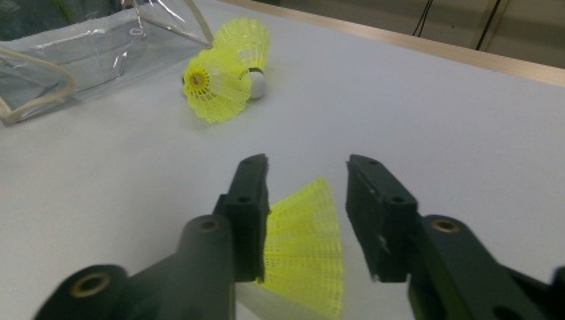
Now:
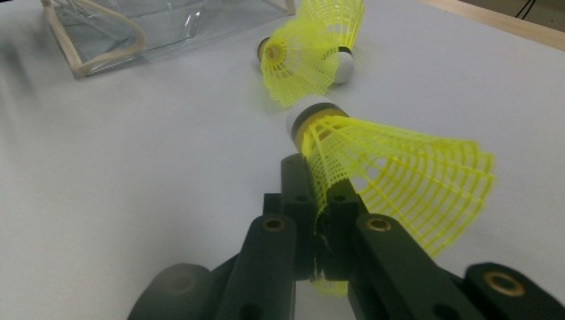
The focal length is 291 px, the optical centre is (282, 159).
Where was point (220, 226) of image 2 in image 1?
[163, 224]
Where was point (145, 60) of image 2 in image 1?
[78, 101]
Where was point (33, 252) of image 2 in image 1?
out of view
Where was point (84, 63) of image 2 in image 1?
[14, 110]
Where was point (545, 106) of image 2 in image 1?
[414, 94]
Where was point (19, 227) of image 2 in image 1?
out of view
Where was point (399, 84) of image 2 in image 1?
[306, 92]
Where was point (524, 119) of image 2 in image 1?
[400, 105]
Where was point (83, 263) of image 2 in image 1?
[35, 280]
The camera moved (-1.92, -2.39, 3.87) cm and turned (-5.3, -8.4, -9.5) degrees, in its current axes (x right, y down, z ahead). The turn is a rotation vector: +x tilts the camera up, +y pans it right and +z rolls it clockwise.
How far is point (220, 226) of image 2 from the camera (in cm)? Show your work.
Match in image 1: (163, 224)
Lens distortion: small
Without the rotation = (163, 224) rotated by (5.3, 8.4, 9.5) degrees = (205, 178)
Disparity in y = 178 - 226 = -48 px
Pixels from centre = 178 - 159 = 19 px
Depth = (focal length * move down - pixels from centre * move ahead) / disparity = (291 * (-2.39) - 19 * 3.87) / (-48) = (-695.49 - 73.53) / (-48) = -769.02 / (-48) = 16.0 cm
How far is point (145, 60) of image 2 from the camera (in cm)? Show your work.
Match in image 1: (78, 101)
Lens distortion: small
Without the rotation = (78, 101) rotated by (5.3, 8.4, 9.5) degrees = (145, 51)
Disparity in y = 51 - 60 = -9 px, too small to triangulate
Estimated depth: about 28.6 cm
